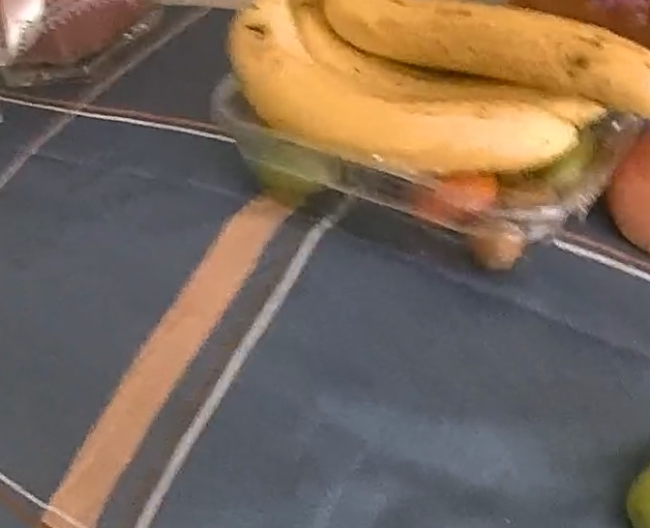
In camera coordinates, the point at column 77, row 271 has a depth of 29.9 centimeters.
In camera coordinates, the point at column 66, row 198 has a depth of 34.0 centimeters.
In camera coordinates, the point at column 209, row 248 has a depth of 29.8 centimeters.
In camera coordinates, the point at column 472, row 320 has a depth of 25.5 centimeters.
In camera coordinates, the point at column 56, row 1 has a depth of 33.6 centimeters.
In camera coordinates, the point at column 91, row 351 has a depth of 26.4 centimeters.
